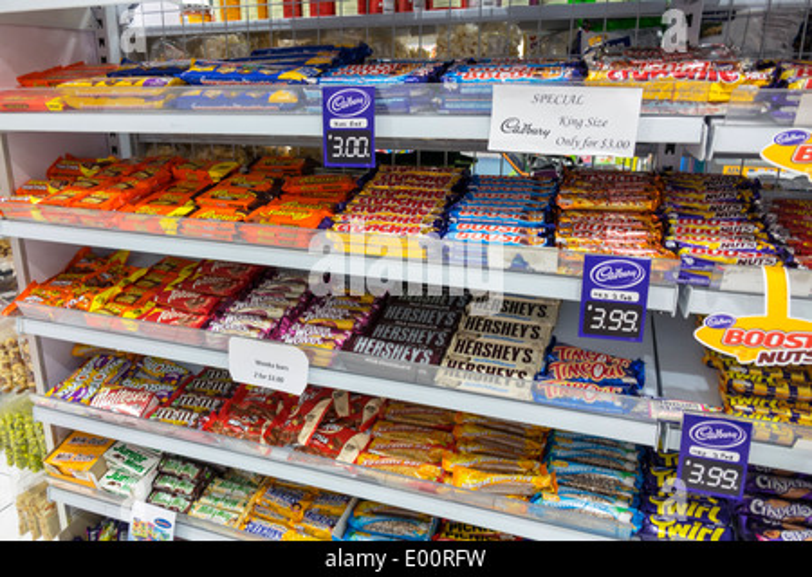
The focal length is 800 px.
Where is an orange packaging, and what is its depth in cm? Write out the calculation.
Location: (289, 217)
Edge pixels: (248, 217), (329, 217)
Span in pixels = 329 - 248 = 81 px
Real span ≈ 12.3 cm
Distance = focal length · real span / span in pixels = 800 · 12.3 / 81 = 121.5 cm
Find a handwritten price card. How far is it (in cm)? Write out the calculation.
Location: (565, 119)
Edge pixels: (491, 119), (637, 121)
Span in pixels = √((637 - 491)² + (121 - 119)²) = 146 px
Real span ≈ 17.3 cm
Distance = focal length · real span / span in pixels = 800 · 17.3 / 146 = 94.8 cm
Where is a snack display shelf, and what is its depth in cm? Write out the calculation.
Location: (381, 375)
Edge pixels: (18, 321), (673, 419)
Span in pixels = √((673 - 18)² + (419 - 321)²) = 662 px
Real span ≈ 94.1 cm
Distance = focal length · real span / span in pixels = 800 · 94.1 / 662 = 113.7 cm
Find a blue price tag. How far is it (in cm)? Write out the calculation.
Location: (614, 298)
Edge pixels: (610, 338), (618, 256)
Span in pixels = √((618 - 610)² + (338 - 256)²) = 82 px
Real span ≈ 10.1 cm
Distance = focal length · real span / span in pixels = 800 · 10.1 / 82 = 98.5 cm
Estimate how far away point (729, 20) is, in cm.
122.8
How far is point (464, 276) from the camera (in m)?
1.062
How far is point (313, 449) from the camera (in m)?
1.267
